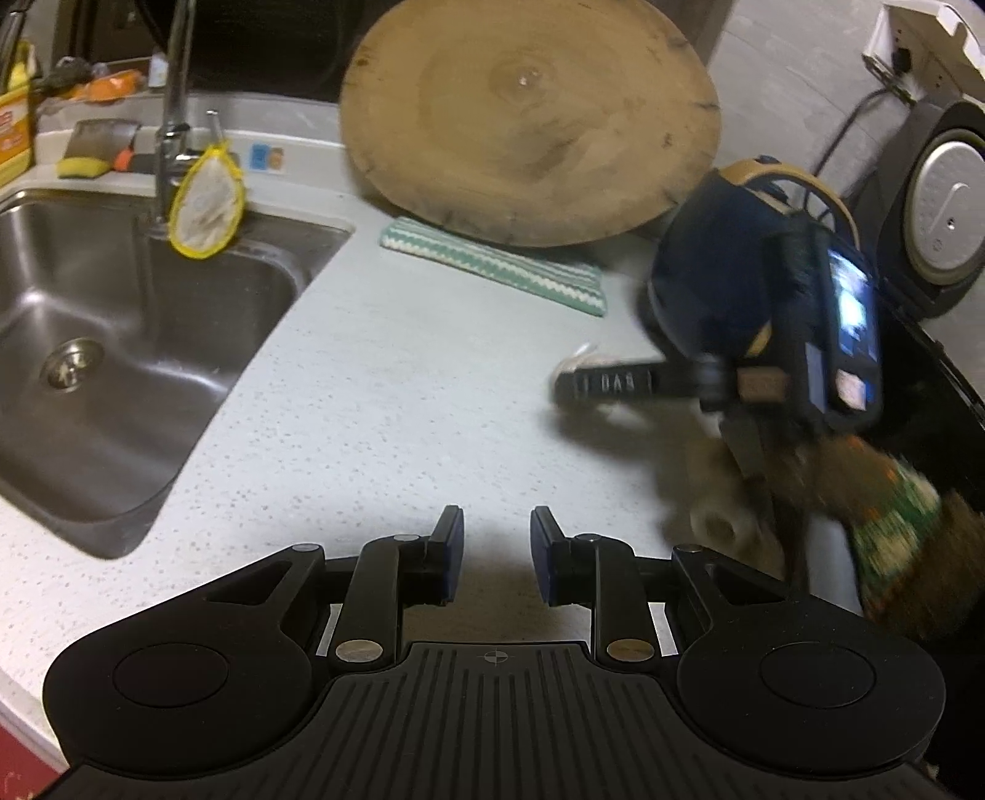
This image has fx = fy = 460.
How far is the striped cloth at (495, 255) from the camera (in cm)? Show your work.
Physical size: about 22.8 cm
Endpoints: (393, 222), (602, 290)
Apparent size = sqrt((602 - 393)^2 + (290 - 222)^2) = 220 px
Distance from the camera = focal length * physical size / apparent size = 460 * 22.8 / 220 = 47.7 cm
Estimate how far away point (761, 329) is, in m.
0.33
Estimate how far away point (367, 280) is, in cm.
37.9
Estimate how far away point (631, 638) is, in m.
0.06
